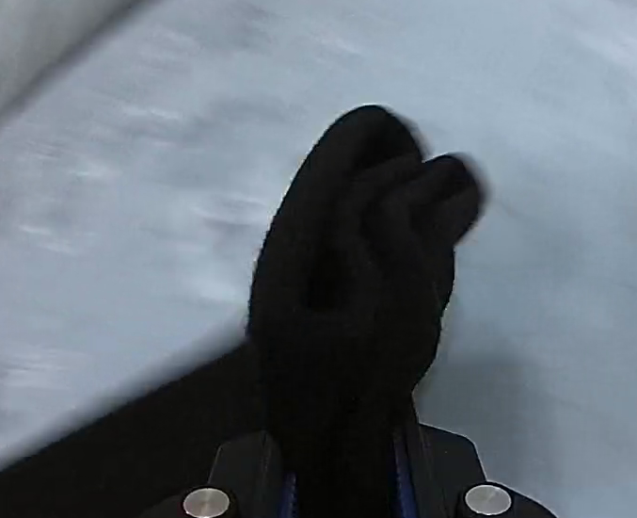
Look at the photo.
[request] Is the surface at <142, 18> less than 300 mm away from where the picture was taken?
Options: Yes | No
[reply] No
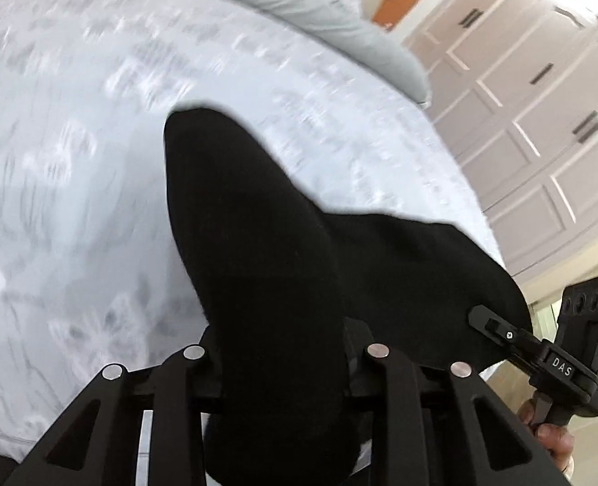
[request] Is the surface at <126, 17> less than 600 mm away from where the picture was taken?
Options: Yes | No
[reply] Yes
